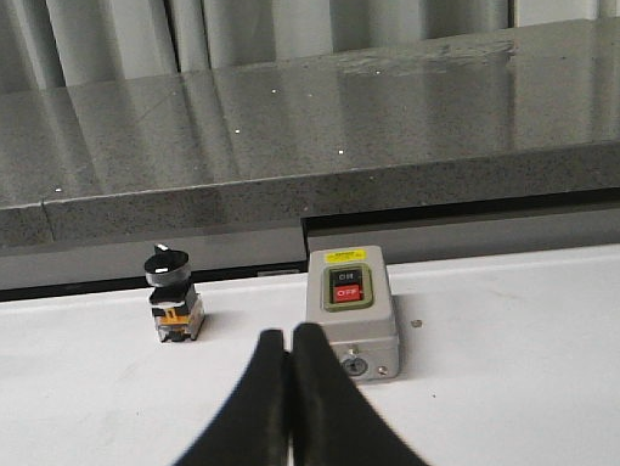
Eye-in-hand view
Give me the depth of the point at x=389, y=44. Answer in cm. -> 109.8 cm.
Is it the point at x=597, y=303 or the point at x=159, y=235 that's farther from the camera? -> The point at x=159, y=235.
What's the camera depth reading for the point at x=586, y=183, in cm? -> 48.8 cm.
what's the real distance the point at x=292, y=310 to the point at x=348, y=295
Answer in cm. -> 10.0 cm.
